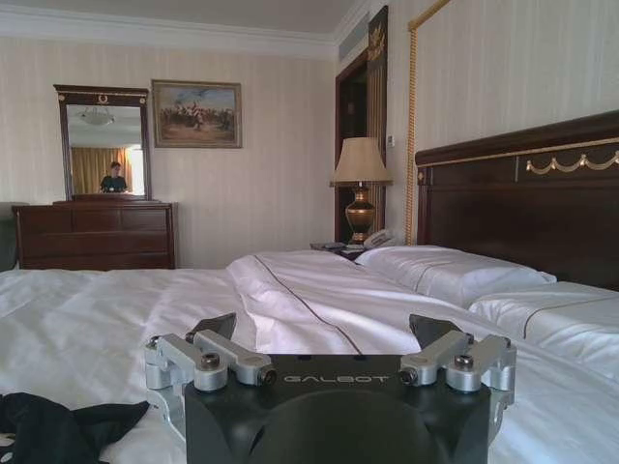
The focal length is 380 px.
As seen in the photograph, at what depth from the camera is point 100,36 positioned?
3.26m

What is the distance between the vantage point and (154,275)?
1.58 m

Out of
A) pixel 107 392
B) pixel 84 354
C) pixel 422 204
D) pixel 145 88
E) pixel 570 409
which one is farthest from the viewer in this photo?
pixel 145 88

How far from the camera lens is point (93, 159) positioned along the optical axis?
3.32 m

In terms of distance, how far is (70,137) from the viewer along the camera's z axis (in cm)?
324.6

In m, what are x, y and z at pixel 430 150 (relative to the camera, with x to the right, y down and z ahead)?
(0.677, -0.454, 2.031)

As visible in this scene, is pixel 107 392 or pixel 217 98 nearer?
pixel 107 392

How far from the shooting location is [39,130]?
3224mm

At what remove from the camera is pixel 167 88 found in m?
3.42

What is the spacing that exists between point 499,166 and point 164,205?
97.24 inches

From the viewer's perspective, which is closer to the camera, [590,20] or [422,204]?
[590,20]

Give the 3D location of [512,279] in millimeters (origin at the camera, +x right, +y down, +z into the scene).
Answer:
(731, 160, 1327)

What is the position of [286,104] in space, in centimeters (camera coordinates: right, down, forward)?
(-17.6, -126.7, 368.9)

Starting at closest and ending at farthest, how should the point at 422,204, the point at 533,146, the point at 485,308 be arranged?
the point at 485,308, the point at 533,146, the point at 422,204

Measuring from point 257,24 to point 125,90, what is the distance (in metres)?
1.33

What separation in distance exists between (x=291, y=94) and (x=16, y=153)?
2.47m

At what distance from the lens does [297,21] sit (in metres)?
3.39

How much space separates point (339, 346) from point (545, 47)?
1408 mm

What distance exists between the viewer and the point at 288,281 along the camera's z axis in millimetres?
1171

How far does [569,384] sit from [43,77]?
13.216ft

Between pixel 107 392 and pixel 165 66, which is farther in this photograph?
pixel 165 66

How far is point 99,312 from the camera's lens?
1.07 meters

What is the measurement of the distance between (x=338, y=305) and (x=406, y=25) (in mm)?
2169
